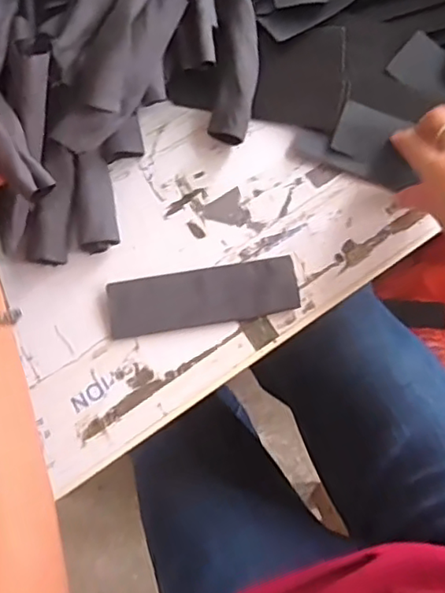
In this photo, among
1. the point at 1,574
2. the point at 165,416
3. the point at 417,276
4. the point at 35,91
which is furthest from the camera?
the point at 417,276

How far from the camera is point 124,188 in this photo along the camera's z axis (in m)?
0.492

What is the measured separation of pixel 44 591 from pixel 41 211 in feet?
0.853

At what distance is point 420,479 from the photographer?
50.4 centimetres

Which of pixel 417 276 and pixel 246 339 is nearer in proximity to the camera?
pixel 246 339

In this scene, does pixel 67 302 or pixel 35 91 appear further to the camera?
pixel 67 302

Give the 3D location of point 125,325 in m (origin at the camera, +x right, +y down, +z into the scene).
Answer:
(-0.077, 0.021, 0.474)

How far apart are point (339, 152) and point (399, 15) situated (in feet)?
0.442

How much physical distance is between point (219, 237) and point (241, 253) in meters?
0.023

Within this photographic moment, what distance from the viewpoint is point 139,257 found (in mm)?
480

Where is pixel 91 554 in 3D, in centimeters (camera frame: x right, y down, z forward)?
(-24.9, 48.4, 120.1)

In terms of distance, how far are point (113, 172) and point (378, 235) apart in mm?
230

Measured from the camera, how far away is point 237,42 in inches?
18.72

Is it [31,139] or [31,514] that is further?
[31,139]

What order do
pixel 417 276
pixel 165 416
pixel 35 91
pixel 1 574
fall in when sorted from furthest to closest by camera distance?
1. pixel 417 276
2. pixel 165 416
3. pixel 35 91
4. pixel 1 574

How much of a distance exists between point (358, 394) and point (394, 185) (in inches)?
7.14

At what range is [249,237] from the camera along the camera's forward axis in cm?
48.7

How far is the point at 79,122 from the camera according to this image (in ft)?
1.384

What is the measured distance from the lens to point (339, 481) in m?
0.561

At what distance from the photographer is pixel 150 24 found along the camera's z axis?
42.2 centimetres

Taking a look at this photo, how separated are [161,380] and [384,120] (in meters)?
0.283

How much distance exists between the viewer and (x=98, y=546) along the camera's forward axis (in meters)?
1.206

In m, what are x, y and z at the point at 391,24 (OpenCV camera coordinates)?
(0.147, -0.238, 0.489)
